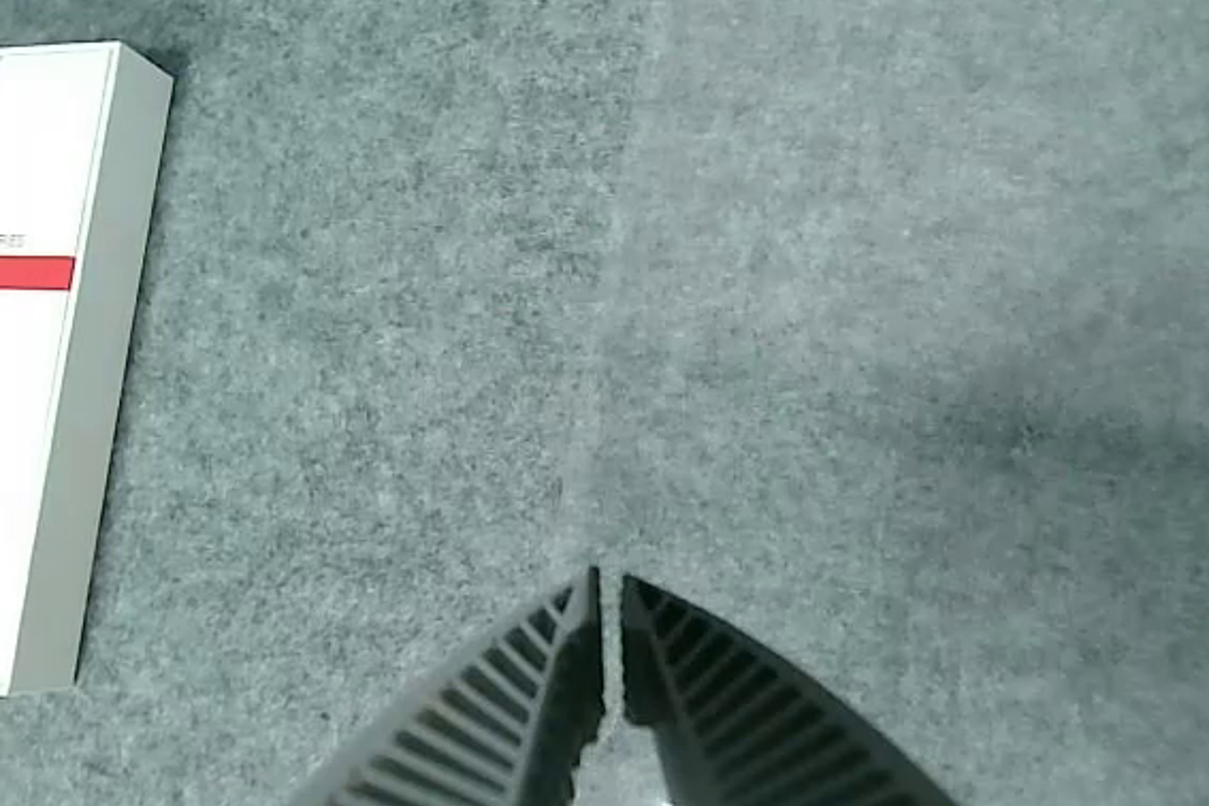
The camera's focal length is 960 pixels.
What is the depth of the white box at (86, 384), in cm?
27.8
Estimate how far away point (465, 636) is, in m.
0.248
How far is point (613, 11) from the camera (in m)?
0.263
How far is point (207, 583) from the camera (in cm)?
27.1
